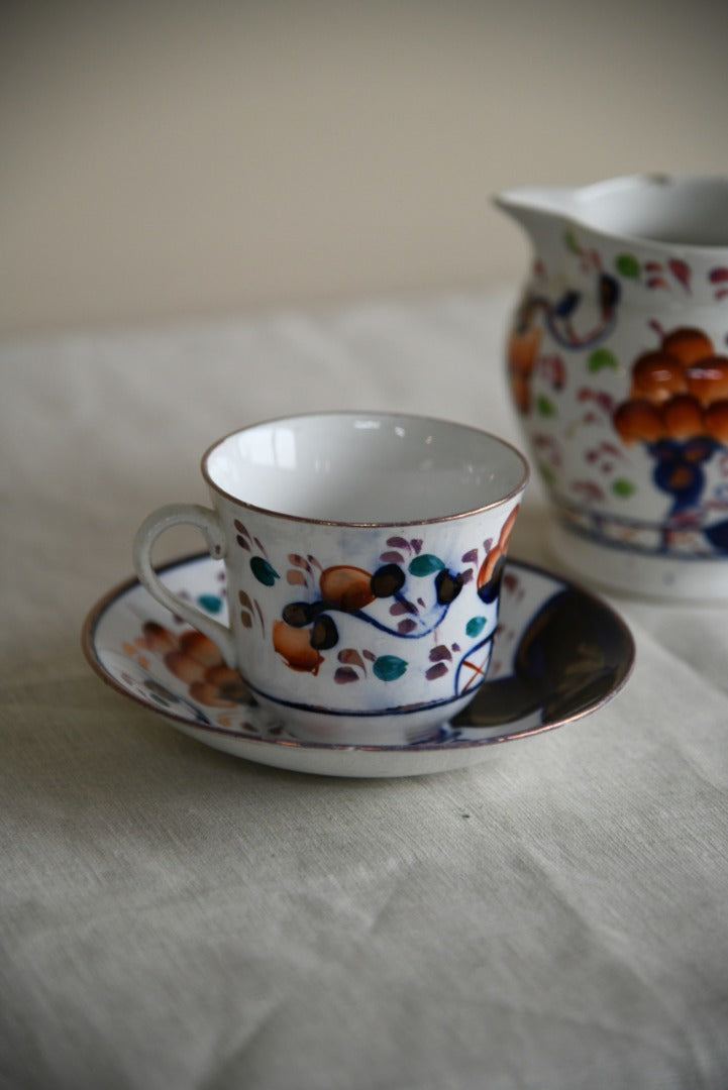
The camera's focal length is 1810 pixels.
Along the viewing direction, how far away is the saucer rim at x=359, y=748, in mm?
424

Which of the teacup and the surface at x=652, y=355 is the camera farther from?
surface at x=652, y=355

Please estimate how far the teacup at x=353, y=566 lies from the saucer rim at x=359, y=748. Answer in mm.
44

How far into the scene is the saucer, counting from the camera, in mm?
484

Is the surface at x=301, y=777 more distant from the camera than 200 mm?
yep

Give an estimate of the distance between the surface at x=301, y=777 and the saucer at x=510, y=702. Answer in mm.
66

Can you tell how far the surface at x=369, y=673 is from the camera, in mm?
446

